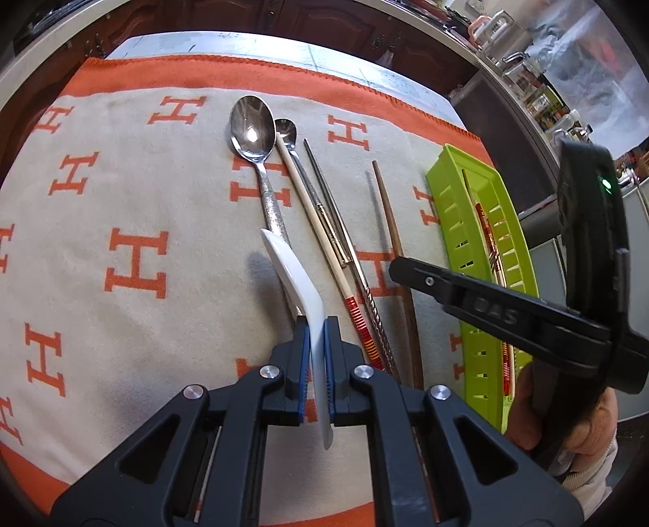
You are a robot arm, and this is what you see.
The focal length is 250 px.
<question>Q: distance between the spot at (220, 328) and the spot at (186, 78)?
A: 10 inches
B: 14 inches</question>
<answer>A</answer>
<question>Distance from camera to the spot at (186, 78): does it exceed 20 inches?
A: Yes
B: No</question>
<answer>B</answer>
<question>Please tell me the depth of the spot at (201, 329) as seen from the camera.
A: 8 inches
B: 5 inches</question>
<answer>B</answer>
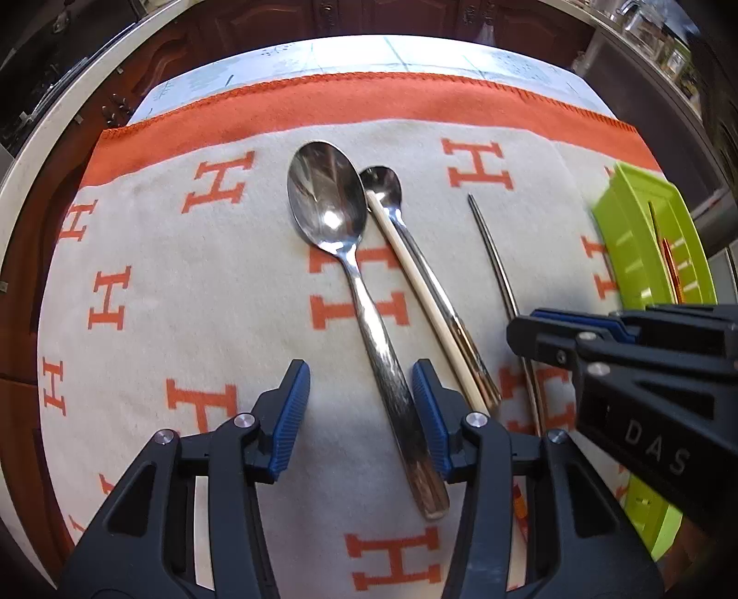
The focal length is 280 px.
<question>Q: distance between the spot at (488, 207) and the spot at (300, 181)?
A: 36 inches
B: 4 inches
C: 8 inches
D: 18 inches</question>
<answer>B</answer>
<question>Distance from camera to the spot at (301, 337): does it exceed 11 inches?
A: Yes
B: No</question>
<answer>B</answer>
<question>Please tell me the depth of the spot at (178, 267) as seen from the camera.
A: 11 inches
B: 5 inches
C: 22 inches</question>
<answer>B</answer>
